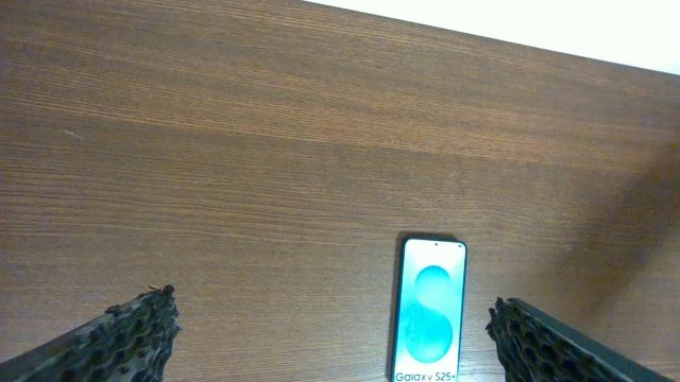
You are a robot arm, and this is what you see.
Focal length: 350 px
> Would moving the gripper 8.3 centimeters in its pointing direction leave it still before the phone @ (430, 312)? True or false?
True.
> What lateral correction lines the TCP up with the phone @ (430, 312) (centimeters)?
9.6 to the right
